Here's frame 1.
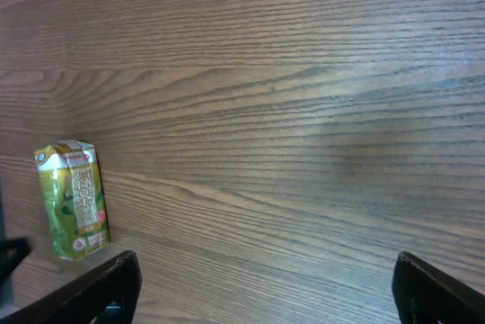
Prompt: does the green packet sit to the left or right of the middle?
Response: Left

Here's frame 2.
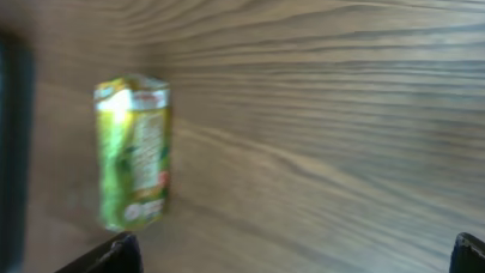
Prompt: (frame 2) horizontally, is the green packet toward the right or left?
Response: Left

